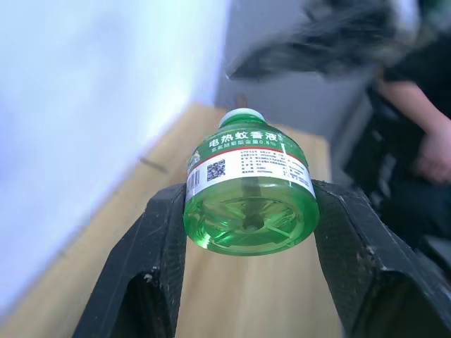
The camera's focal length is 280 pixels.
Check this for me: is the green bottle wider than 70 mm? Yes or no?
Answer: No
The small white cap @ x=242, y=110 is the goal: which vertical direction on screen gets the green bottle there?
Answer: Up
